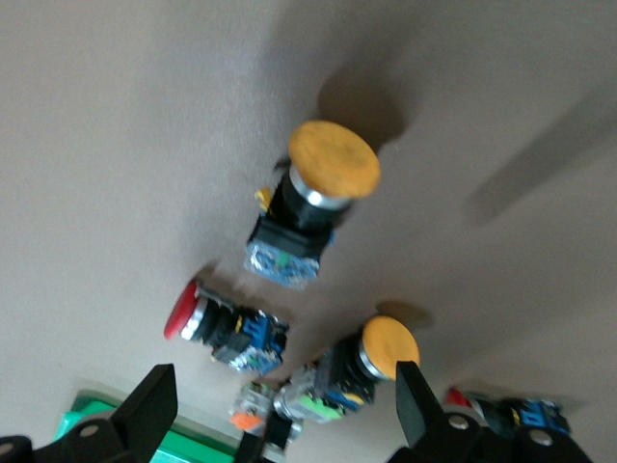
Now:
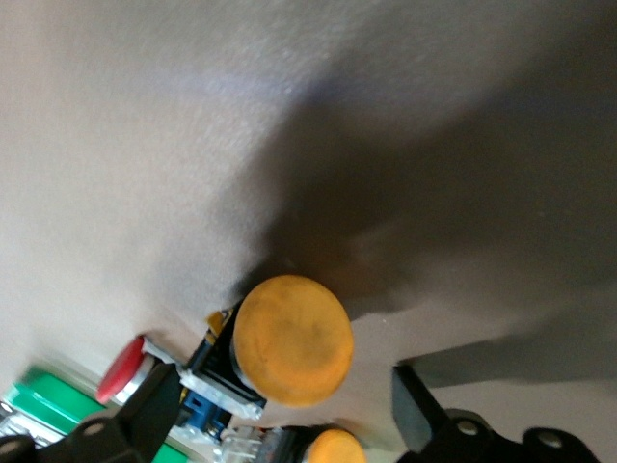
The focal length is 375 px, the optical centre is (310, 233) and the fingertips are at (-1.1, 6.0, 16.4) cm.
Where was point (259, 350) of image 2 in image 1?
[310, 154]
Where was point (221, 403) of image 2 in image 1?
[279, 276]
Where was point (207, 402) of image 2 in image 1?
[263, 321]
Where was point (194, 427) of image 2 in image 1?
[257, 349]
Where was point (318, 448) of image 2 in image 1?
[368, 331]
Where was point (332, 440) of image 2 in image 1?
[379, 322]
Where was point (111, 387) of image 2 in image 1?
[174, 327]
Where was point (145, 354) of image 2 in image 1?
[198, 298]
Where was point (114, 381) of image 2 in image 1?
[176, 322]
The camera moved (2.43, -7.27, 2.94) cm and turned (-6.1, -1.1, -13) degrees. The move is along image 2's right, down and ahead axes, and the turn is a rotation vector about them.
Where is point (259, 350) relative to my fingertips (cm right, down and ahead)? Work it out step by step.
In image 1: (310, 154)
Lens distortion: small
Without the rotation = (310, 154) rotated by (6.1, 1.1, 13) degrees = (340, 114)
Parallax in y = 114 - 350 = -236 px
Pixels from centre = 114 - 233 = -119 px
Depth = (focal length * move down - pixels from centre * move ahead) / parallax = (375 * (-7.27) - (-119) * 2.94) / (-236) = (-2726.25 - (-349.86)) / (-236) = -2376.39 / (-236) = 10.1 cm
Right of the camera = (x - centre x) * depth / focal length = (259 - 310) * 10.1 / 375 = -1.4 cm
Down from the camera = (y - centre y) * depth / focal length = (350 - 233) * 10.1 / 375 = 3.2 cm
From the fingertips = (right, down, depth) - fingertips = (-1.4, 3.2, 10.1) - (-1.1, 6.0, 16.4) = (-0.3, -2.8, -6.3) cm
Between the fingers? no
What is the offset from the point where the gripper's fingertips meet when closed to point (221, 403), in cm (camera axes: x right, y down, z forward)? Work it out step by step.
In image 1: (279, 276)
Lens distortion: small
Without the rotation = (279, 276) rotated by (6.1, 1.1, 13) degrees = (282, 229)
Parallax in y = 229 - 403 = -174 px
Pixels from centre = 229 - 233 = -4 px
Depth = (focal length * move down - pixels from centre * move ahead) / parallax = (375 * (-7.27) - (-4) * 2.94) / (-174) = (-2726.25 - (-11.76)) / (-174) = -2714.49 / (-174) = 15.6 cm
Right of the camera: about -3.8 cm
Down from the camera: about 7.2 cm
From the fingertips = (right, down, depth) - fingertips = (-3.8, 7.2, 15.6) - (-1.1, 6.0, 16.4) = (-2.7, 1.2, -0.8) cm
Between the fingers? maybe
